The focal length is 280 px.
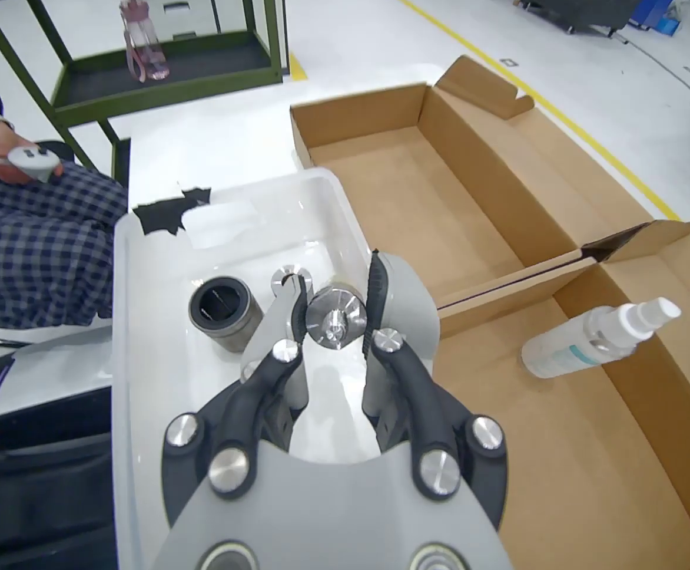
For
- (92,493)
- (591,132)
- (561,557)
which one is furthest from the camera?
(591,132)

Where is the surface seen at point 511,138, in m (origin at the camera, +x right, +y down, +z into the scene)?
(0.253, -0.224, 0.412)

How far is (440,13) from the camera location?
240.8 cm

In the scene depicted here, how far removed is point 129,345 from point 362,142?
39.2 centimetres

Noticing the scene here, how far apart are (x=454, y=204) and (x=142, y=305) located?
36.8 centimetres

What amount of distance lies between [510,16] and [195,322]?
401.4 centimetres

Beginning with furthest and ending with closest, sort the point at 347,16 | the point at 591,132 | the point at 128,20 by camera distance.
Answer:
1. the point at 347,16
2. the point at 591,132
3. the point at 128,20

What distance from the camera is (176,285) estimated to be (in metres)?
0.31

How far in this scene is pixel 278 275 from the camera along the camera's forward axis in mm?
267

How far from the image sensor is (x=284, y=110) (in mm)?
470

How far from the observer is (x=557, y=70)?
2.00 m

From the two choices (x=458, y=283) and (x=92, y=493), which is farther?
(x=92, y=493)

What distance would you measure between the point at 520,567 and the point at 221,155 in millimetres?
571

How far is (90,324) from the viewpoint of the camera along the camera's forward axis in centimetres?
48.4

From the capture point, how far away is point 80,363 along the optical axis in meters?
0.49

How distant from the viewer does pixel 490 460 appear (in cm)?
6.5

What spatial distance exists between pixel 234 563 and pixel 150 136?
0.57m

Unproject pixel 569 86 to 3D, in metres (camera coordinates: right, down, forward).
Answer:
(1.632, -1.444, 1.870)

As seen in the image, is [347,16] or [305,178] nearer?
[305,178]

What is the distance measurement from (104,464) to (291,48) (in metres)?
2.41

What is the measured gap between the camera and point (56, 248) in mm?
388

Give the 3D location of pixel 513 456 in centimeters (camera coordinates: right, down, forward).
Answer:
(14.7, 15.1, 24.1)

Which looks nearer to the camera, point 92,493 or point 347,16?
point 92,493
